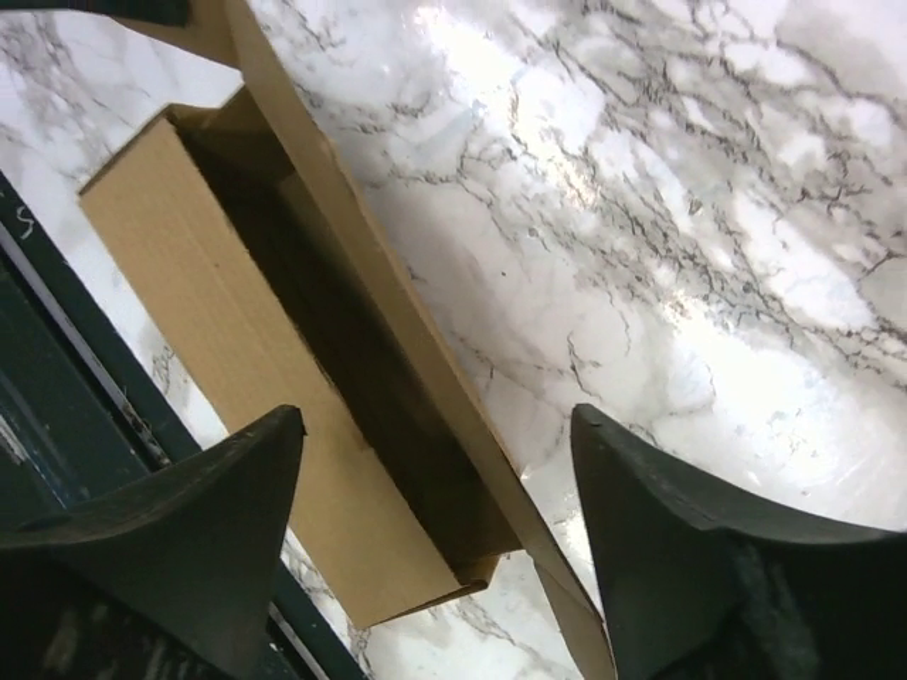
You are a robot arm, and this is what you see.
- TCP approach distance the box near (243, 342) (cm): 3
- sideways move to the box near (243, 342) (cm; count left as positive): +6
